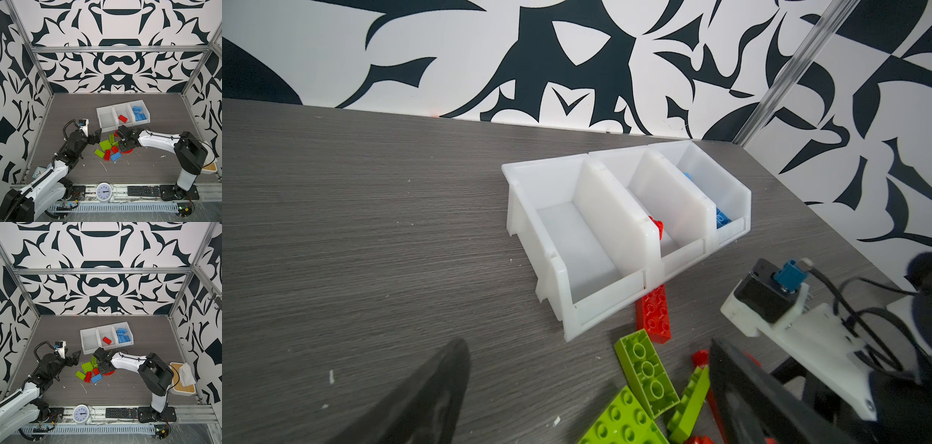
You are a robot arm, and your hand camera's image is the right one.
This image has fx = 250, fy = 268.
(1) From where this photo was taken, how far away is the long red lego at (x=655, y=313)?
Solution: ~28cm
(2) Jaw opening for the long red lego at (x=655, y=313)?
Solution: ~4cm
